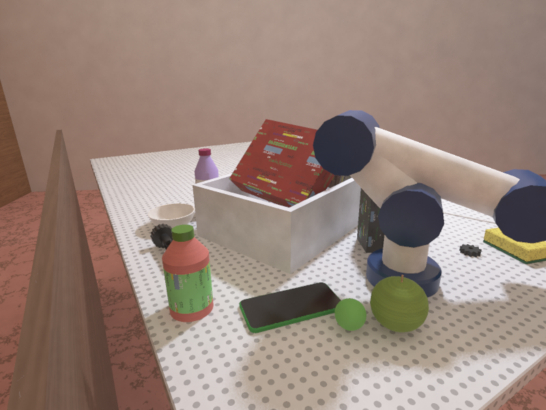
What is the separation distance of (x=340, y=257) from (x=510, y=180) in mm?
305

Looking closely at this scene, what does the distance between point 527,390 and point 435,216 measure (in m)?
1.118

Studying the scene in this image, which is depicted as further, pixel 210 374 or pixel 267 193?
pixel 267 193

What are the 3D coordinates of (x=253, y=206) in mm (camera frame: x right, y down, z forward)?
(-36, 3, 608)

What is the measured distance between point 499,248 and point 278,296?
1.542 ft

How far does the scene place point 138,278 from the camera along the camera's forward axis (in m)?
0.590

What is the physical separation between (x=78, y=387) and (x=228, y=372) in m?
0.158

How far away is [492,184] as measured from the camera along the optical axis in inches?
19.22

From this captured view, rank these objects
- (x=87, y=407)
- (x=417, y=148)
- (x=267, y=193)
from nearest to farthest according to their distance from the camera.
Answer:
1. (x=87, y=407)
2. (x=417, y=148)
3. (x=267, y=193)

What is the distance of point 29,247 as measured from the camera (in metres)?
2.207

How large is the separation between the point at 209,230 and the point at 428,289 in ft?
1.431

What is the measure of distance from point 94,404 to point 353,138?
20.36 inches

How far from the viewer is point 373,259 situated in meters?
0.572

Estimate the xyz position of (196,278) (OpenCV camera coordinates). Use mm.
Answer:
(-106, 102, 462)

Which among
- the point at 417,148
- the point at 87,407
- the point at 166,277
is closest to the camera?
the point at 87,407

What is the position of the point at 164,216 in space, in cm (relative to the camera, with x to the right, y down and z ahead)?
(-26.7, 2.8, 82.2)

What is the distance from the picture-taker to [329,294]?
52.5 centimetres

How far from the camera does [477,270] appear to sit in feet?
1.967

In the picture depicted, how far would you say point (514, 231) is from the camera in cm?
49.3

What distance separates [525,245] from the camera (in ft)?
2.037

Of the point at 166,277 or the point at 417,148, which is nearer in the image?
the point at 166,277

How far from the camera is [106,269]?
1924mm
